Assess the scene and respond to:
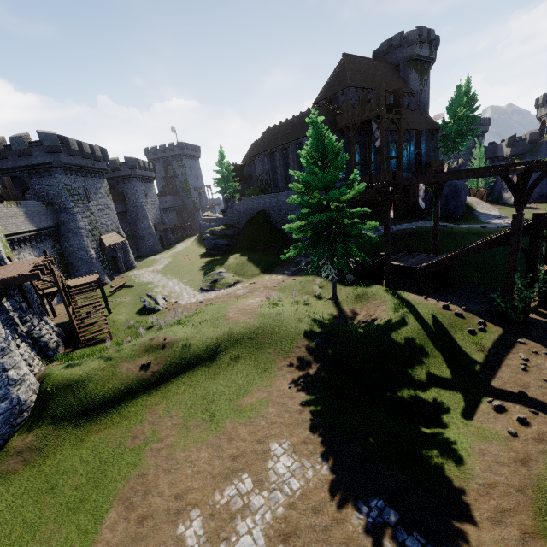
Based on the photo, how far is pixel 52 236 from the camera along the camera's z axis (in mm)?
29594

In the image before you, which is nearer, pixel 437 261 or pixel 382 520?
pixel 382 520

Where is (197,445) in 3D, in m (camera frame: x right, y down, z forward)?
(-2.68, 6.04, 9.59)

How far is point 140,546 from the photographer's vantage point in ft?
22.0

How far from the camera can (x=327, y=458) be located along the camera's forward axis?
324 inches

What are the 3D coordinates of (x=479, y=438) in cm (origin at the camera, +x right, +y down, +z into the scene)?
(594, 473, 787)

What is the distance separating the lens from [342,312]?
1645 centimetres

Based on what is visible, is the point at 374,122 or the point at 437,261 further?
the point at 374,122

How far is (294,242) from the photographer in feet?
102

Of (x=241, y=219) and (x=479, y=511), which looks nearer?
(x=479, y=511)

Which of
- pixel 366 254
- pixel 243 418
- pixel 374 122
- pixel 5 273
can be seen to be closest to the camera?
pixel 243 418

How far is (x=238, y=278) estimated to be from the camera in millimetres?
27844

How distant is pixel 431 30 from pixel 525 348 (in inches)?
2124

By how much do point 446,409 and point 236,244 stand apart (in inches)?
1345

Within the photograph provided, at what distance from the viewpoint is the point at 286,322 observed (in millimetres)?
15664

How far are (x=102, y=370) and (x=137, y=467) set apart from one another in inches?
219

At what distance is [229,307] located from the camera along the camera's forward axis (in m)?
19.5

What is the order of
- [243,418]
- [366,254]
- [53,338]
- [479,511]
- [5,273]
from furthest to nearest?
[366,254]
[53,338]
[5,273]
[243,418]
[479,511]

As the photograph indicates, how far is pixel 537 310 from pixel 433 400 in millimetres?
10117

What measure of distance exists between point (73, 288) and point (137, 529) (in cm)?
1939

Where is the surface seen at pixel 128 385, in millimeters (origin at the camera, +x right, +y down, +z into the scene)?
(-6679, 5142, 12609)

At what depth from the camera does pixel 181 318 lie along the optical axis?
18312mm

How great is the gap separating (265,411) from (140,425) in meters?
5.14
